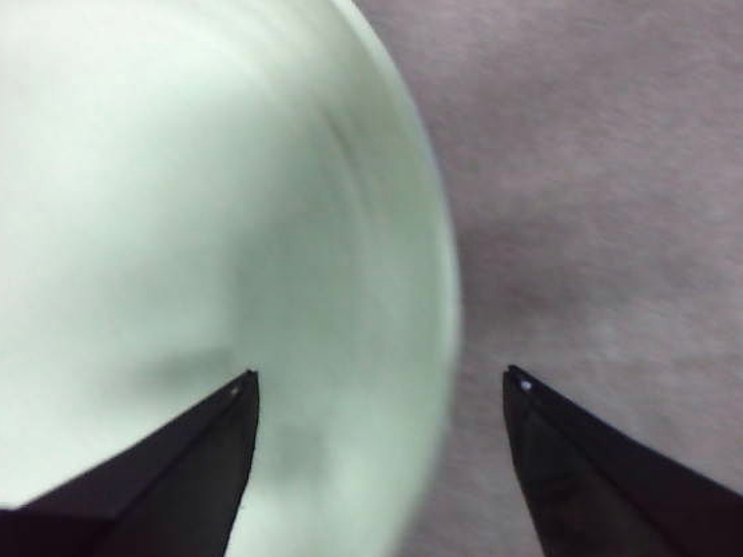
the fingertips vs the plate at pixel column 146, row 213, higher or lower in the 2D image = Lower.
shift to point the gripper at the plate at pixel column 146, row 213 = Left by 3 in, up by 1 in.
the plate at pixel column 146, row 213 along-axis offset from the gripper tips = 2 in.
